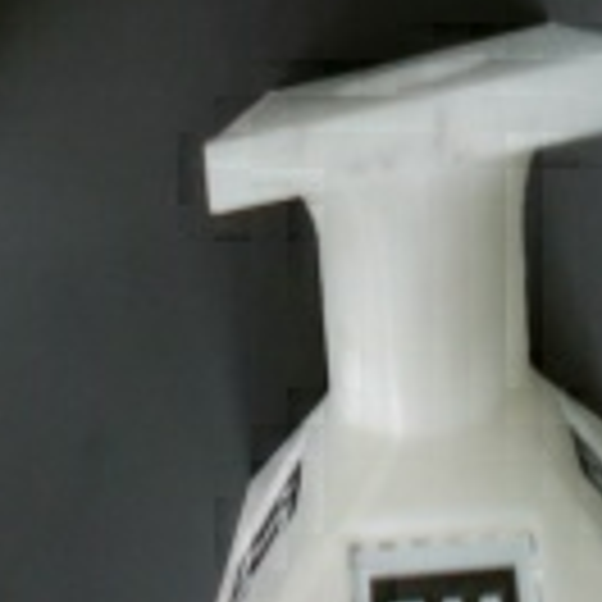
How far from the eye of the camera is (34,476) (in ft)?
0.60

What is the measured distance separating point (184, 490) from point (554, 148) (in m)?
0.10

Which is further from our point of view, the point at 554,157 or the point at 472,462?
the point at 554,157

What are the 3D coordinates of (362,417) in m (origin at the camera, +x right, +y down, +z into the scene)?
(0.010, 0.011, 0.119)

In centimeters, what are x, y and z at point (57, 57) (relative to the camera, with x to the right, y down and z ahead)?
(-5.3, -3.0, 15.2)

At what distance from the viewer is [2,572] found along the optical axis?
19.3 cm

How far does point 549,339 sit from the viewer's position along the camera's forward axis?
161 millimetres

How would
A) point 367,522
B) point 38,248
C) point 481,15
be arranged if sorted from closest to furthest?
1. point 367,522
2. point 481,15
3. point 38,248

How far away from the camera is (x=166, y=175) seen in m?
0.16

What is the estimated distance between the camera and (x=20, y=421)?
7.04 inches

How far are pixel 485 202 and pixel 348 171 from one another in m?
0.02

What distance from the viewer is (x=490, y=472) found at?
108mm

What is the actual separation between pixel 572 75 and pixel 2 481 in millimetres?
150

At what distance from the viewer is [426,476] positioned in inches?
4.31

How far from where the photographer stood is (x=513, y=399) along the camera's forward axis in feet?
0.39

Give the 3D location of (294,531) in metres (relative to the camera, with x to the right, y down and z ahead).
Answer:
(-0.001, 0.020, 0.109)

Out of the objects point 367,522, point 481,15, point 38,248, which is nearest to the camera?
point 367,522

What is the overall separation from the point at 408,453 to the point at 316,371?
2.24 inches

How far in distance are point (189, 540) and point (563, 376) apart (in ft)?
0.30

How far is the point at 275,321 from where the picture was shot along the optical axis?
6.51 inches

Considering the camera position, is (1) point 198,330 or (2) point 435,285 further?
(1) point 198,330

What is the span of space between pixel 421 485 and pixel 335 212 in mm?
27

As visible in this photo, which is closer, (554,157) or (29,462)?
(554,157)
